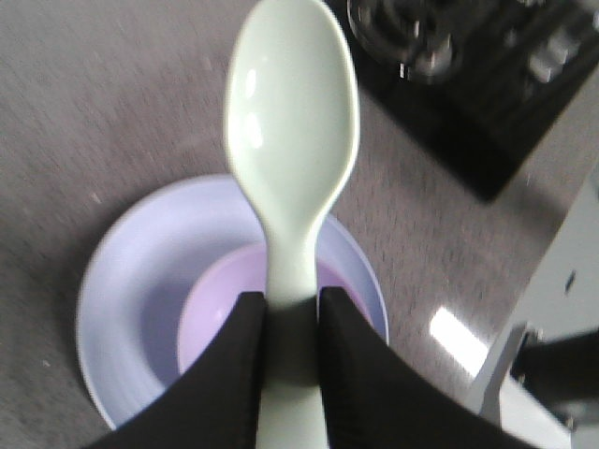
Nearer to camera: point [173, 289], or point [51, 74]? I'd say point [173, 289].
Check whether the distance from the camera to point [347, 264] is below 80 cm. Write 1 for yes and 0 for no. 1
Estimate the camera's range to point [523, 282]. Measure in centimeters. It's roughly 47.2 cm from the lens.
Where along the depth axis is point [70, 247], counting from the camera in centimeters? Depth: 33.9 cm.
the depth at point [50, 47] in centimeters? Around 42.2 cm.
